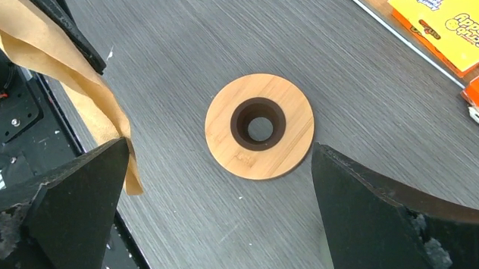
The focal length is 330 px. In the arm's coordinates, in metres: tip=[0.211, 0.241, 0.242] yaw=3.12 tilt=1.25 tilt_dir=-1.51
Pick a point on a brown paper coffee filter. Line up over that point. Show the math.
Brown paper coffee filter: at (38, 46)
Going straight down, the gripper lands at: (267, 198)
Gap right in the picture ≈ -0.054 m
Gap up in the picture ≈ 0.026 m
Picture right, in the arm's axes = (cos(yaw), sin(yaw)) = (cos(3.12), sin(3.12)) = (-1.000, 0.022)
Picture up, in the arm's axes = (-sin(yaw), cos(yaw)) = (-0.022, -1.000)
Move = gap right · picture right + gap up · picture up = -0.054 · (-1.000, 0.022) + 0.026 · (-0.022, -1.000) = (0.053, -0.027) m
Target = tip + move = (0.211, 0.241) + (0.053, -0.027) = (0.264, 0.214) m
Length of the move = √(0.053² + (-0.027)²) = 0.059 m
Lined up already (within 0.02 m)? 0.059 ≥ 0.02, so no
